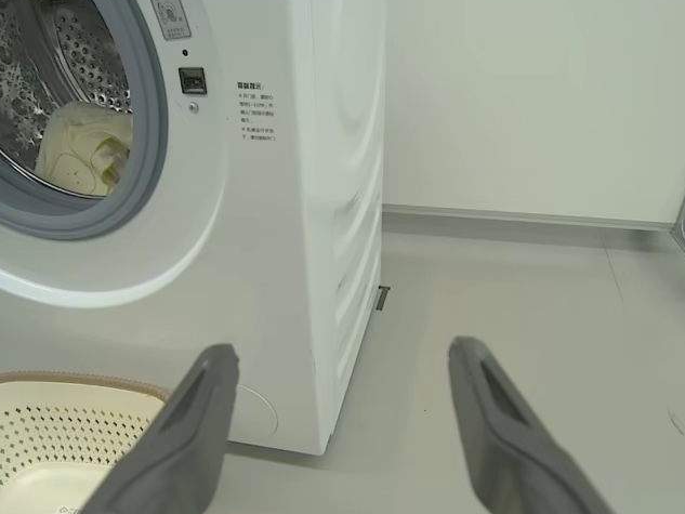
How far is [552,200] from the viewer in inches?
44.53

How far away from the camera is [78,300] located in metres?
0.623

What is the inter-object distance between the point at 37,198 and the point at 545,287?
86.5 centimetres

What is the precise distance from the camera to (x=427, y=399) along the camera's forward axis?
2.574ft

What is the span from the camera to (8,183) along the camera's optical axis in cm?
62.4

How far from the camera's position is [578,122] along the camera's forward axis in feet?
3.433

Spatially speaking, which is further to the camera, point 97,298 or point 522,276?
point 522,276

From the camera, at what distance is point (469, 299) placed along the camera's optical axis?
1.014 meters

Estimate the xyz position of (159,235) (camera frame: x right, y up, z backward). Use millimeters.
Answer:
(-189, 21, -560)

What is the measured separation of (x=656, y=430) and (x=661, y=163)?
1.866 ft

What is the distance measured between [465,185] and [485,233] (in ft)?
0.508

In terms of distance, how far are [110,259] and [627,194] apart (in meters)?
0.980

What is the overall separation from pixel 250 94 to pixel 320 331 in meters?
0.264

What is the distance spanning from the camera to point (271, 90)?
0.435 metres

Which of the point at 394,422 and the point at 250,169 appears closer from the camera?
the point at 250,169

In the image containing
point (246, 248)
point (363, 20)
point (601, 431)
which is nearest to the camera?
point (246, 248)

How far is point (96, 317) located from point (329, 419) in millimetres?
306

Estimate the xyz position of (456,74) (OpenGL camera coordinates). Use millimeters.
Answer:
(217, 345, -1045)

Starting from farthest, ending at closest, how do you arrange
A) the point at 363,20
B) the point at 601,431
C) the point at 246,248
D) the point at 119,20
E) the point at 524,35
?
the point at 524,35 → the point at 601,431 → the point at 363,20 → the point at 246,248 → the point at 119,20

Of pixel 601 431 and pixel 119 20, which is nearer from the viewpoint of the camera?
pixel 119 20

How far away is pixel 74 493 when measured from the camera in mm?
649

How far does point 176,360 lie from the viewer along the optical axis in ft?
2.065

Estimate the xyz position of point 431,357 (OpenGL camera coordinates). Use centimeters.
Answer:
(14.4, -16.5, -86.5)
